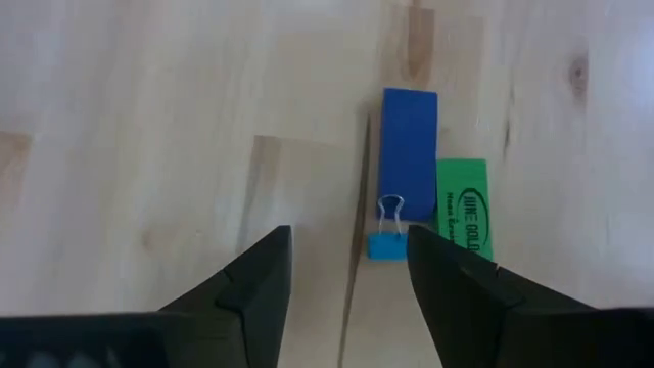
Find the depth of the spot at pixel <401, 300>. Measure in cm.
Roughly 12.3 centimeters from the viewpoint.
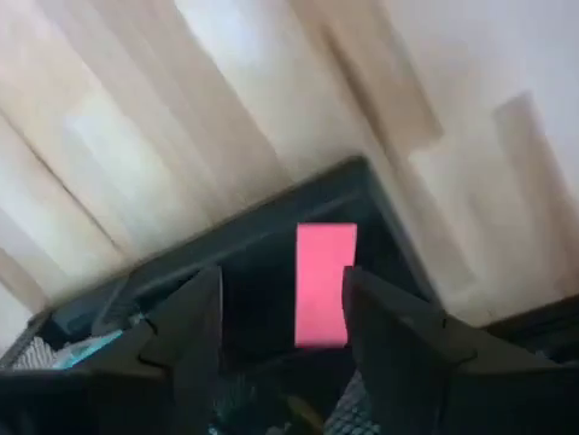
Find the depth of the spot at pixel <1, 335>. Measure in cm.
Roughly 23.0 centimeters from the viewpoint.
